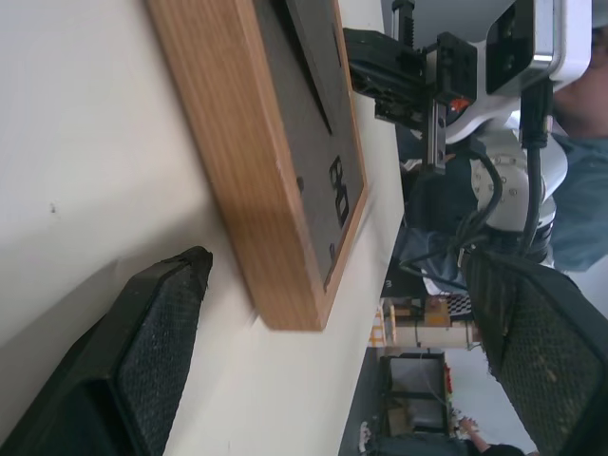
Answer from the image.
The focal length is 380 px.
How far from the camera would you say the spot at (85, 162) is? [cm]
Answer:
7.4 centimeters
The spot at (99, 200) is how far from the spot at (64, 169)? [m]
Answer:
0.009 meters
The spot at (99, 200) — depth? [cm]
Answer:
7.8 centimeters
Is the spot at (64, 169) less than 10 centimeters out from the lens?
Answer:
yes
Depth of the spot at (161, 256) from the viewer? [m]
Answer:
0.093 meters
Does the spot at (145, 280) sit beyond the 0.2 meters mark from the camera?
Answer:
no
